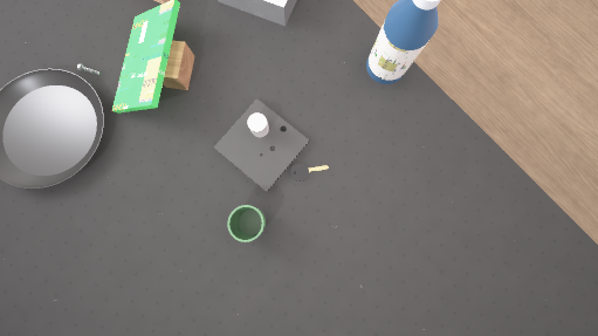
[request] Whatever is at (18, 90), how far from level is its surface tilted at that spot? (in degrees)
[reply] About 35 degrees.
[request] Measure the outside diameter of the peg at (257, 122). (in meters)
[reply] About 0.027m.
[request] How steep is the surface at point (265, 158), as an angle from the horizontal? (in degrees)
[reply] About 1 degree.
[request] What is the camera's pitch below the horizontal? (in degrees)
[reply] About 81 degrees.
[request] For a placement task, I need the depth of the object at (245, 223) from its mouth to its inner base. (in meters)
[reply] About 0.046m.
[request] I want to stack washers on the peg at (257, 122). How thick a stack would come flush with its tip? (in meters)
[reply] About 0.033m.
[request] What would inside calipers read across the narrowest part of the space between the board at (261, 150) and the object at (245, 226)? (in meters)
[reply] About 0.027m.
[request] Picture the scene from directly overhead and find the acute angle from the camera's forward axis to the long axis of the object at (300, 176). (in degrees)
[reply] About 81 degrees.
